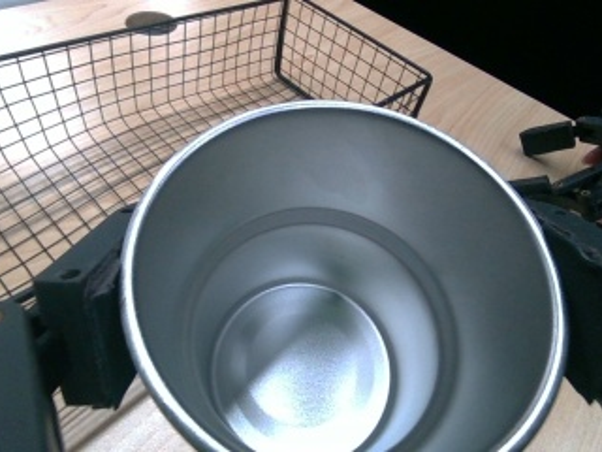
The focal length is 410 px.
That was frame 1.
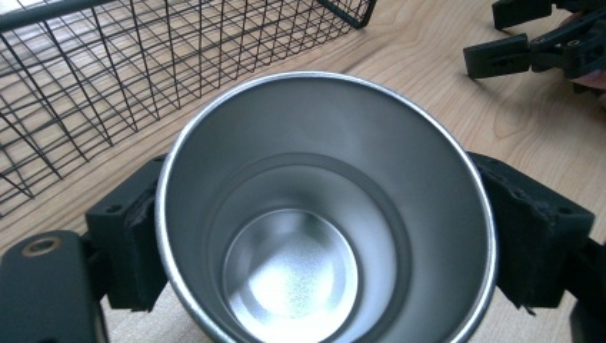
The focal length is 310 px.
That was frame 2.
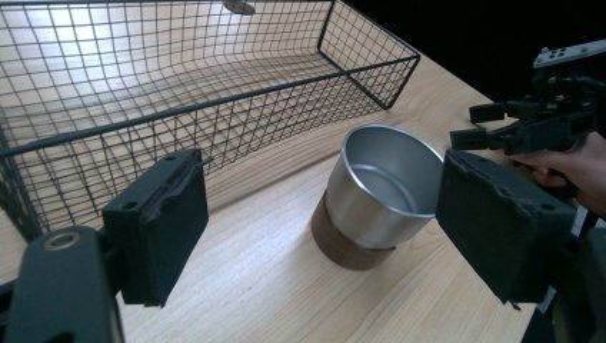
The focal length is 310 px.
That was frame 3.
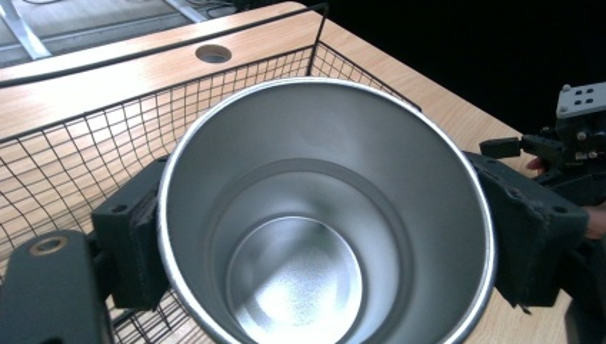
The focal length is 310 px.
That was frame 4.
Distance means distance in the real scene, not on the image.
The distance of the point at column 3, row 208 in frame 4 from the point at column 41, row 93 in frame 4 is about 14.7 cm.
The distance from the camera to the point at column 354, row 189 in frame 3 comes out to 18.1 cm.
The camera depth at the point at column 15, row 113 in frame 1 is 30.5 cm.
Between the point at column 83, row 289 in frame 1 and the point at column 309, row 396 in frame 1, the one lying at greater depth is the point at column 309, row 396 in frame 1.
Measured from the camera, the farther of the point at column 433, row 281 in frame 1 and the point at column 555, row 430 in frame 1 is the point at column 555, row 430 in frame 1.
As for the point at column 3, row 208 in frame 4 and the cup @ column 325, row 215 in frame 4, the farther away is the point at column 3, row 208 in frame 4.
